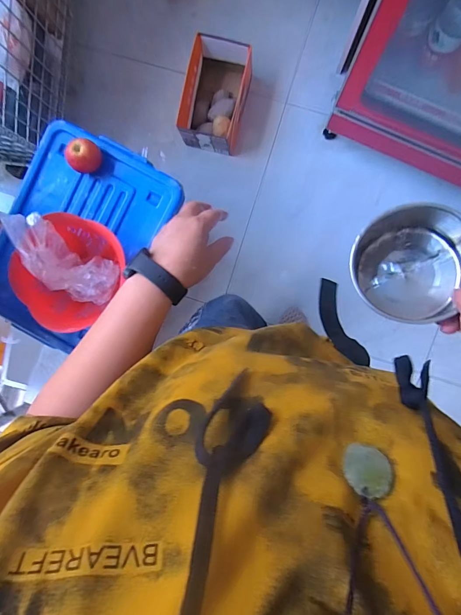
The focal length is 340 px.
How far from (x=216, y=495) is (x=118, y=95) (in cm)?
161.8

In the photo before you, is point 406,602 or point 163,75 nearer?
point 406,602

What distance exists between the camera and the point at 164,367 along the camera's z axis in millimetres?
299

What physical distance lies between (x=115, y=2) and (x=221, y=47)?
0.471 metres

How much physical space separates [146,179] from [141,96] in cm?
83.1

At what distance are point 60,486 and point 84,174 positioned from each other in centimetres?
80.2

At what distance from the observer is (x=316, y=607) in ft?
0.464

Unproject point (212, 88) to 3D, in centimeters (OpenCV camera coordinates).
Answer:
(-6.9, -83.8, 131.2)

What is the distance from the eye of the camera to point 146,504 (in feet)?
0.559

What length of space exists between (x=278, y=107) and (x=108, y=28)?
28.27 inches

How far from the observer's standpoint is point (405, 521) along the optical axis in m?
0.177

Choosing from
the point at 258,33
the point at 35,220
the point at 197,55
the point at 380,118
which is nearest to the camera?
the point at 35,220

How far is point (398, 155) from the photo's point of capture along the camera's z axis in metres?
1.244

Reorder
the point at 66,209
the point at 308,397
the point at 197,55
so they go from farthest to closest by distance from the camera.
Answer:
the point at 197,55
the point at 66,209
the point at 308,397

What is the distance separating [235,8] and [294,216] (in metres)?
0.808

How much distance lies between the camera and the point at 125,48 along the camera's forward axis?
1340mm

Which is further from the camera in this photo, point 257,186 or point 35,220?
point 257,186

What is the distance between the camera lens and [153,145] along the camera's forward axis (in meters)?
1.469

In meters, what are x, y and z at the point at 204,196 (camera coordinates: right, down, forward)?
(-0.108, -0.453, 1.403)

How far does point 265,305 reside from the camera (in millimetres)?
1499

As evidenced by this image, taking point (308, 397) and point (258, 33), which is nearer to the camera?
point (308, 397)

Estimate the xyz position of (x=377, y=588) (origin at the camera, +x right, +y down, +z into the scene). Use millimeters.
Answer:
(64, 123, 151)

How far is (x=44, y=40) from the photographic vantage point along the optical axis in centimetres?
106.1
